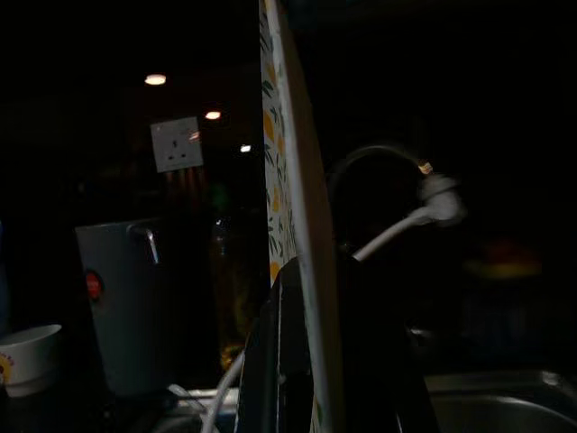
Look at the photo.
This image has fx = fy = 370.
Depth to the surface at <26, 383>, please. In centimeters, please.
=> Roughly 52.8cm from the viewpoint.
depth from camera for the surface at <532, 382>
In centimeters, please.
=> 45.1cm, roughly.
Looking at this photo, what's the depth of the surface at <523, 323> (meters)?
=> About 0.482m.
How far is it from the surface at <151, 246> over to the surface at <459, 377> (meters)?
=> About 0.418m.
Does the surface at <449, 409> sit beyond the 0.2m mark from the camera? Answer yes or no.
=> Yes.
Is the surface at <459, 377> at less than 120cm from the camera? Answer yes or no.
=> Yes.
